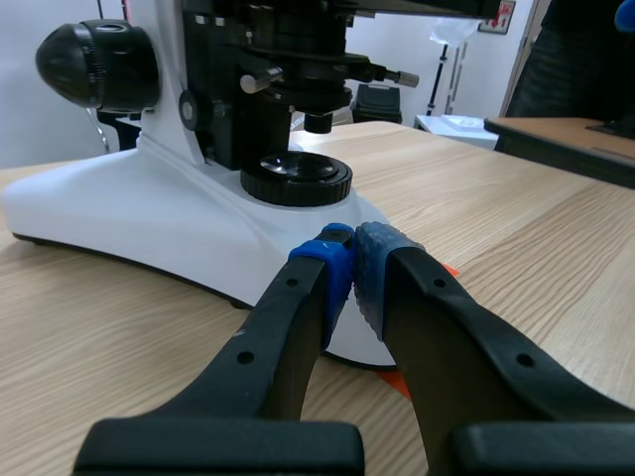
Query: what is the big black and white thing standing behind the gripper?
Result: it looks like a microscope.
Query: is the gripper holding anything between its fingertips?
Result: no, nothing visible
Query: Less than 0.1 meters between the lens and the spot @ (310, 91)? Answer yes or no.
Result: No
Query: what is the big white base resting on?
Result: it's resting on a light wooden table.
